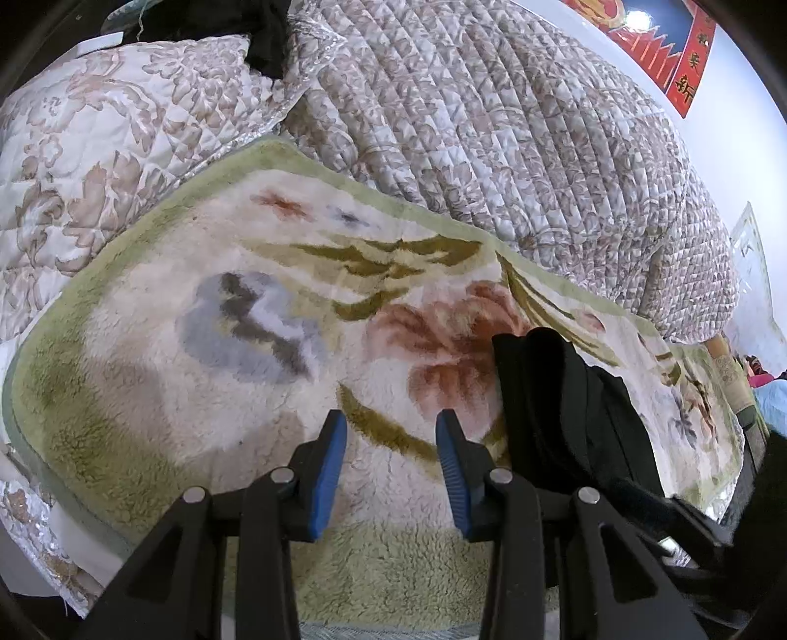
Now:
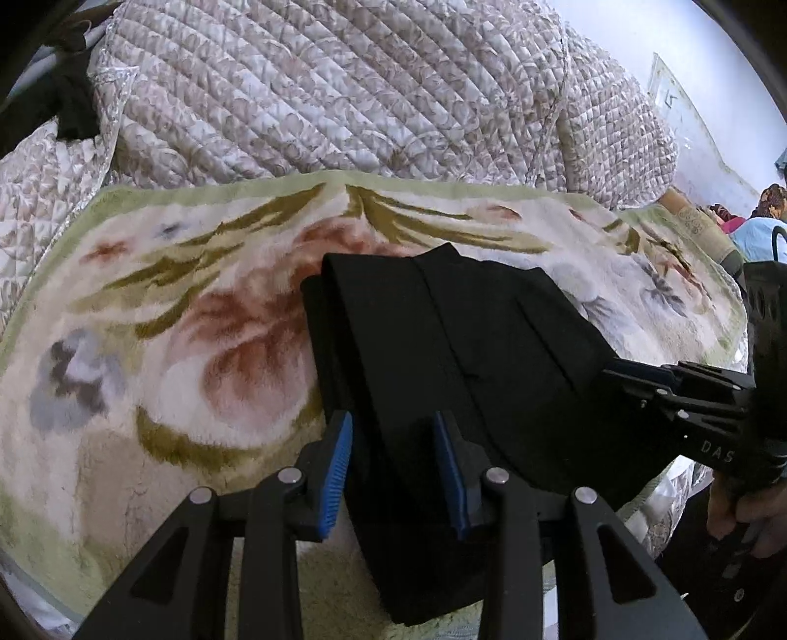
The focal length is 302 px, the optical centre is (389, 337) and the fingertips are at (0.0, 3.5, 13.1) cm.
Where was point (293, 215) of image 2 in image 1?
[459, 262]
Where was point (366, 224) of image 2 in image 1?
[512, 297]
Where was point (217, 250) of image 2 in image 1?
[404, 266]
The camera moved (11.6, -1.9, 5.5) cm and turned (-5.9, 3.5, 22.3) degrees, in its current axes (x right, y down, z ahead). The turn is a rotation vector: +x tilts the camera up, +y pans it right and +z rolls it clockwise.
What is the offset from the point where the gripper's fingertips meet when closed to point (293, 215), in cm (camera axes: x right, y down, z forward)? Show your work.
Match in image 1: (459, 262)
Lens distortion: too large to triangulate
Estimated depth ≈ 28.1 cm
Right of the camera ≈ -9.8 cm
Down from the camera ≈ -12.5 cm
From the fingertips = (right, down, depth) - fingertips = (-9.8, -12.5, 28.1) - (0.0, 3.5, 13.1) = (-9.8, -16.0, 15.0) cm
Would the fingertips close on that exact spot? no
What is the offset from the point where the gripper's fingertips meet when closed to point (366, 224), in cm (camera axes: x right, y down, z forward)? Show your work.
Match in image 1: (512, 297)
Lens distortion: too large to triangulate
Estimated depth ≈ 28.4 cm
Right of the camera ≈ -2.2 cm
Down from the camera ≈ -11.2 cm
From the fingertips = (right, down, depth) - fingertips = (-2.2, -11.2, 28.4) - (0.0, 3.5, 13.1) = (-2.2, -14.7, 15.3) cm
Would the fingertips close on that exact spot? no
